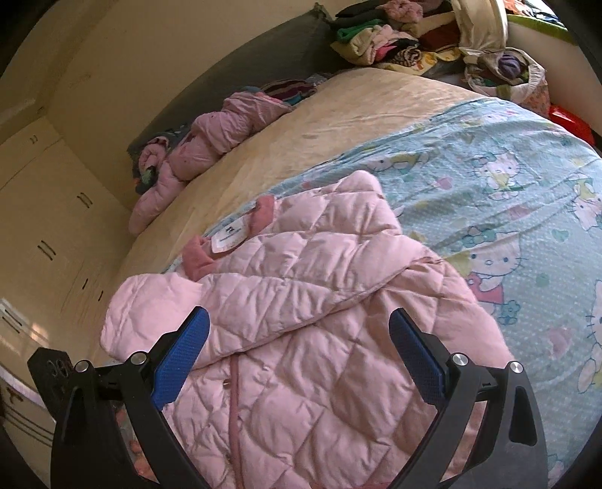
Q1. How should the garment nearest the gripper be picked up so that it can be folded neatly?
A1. Grip the fabric gently and lift slowly

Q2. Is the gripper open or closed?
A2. The gripper is open.

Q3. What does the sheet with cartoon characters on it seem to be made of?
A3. Woven fabric, perhaps cotton

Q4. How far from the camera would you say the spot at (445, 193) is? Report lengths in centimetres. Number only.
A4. 27

